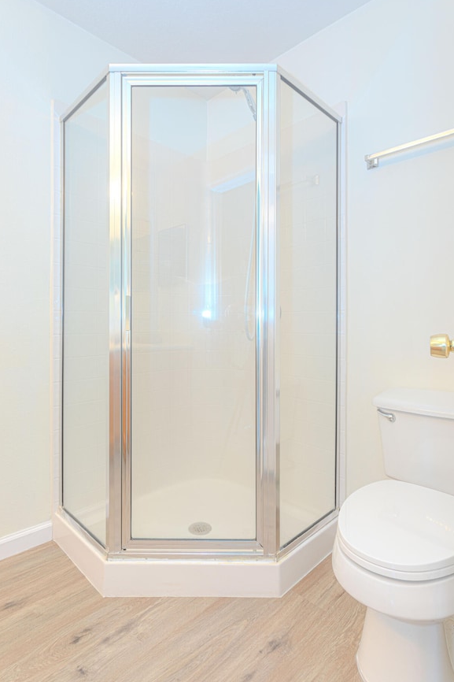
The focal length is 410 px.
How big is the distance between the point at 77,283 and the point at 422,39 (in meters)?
1.78

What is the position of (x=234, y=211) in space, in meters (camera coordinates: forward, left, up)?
(1.88, -0.03, 0.60)

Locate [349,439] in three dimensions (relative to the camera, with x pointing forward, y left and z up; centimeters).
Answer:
(196, -58, -46)

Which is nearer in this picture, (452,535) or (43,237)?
(452,535)

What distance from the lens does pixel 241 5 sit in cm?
183

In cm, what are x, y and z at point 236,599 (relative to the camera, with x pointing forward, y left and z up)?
(155, -3, -96)

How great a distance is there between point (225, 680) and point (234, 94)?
80.0 inches

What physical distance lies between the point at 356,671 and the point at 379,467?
31.0 inches

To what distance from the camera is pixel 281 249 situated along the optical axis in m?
1.62

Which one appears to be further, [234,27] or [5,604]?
[234,27]

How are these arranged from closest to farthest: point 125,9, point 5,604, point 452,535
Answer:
point 452,535, point 5,604, point 125,9

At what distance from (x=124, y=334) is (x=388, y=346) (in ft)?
3.70

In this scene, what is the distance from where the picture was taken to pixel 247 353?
1825 mm

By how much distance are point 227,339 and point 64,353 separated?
0.78m

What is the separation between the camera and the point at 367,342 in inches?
73.7

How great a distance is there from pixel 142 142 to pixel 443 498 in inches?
68.6

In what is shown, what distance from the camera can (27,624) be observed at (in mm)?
1418

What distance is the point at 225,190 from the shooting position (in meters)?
1.90

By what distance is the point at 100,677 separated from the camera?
3.98ft

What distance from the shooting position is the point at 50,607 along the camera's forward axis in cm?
150

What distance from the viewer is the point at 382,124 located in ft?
5.85

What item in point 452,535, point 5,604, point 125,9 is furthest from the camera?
point 125,9

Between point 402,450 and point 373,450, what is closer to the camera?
point 402,450
